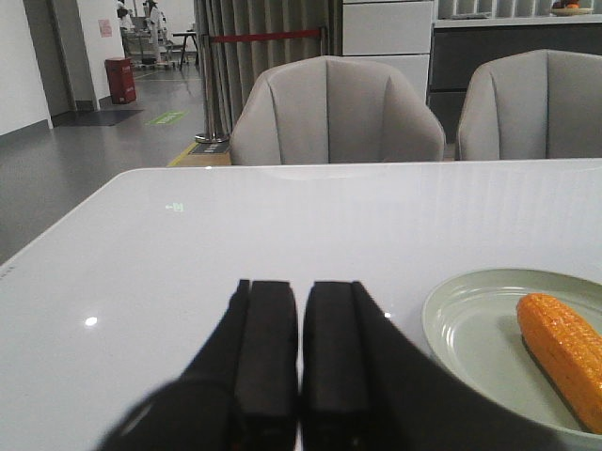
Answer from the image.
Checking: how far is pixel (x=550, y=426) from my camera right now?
28.4 cm.
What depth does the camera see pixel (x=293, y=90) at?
111.3 cm.
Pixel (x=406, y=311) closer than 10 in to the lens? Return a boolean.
False
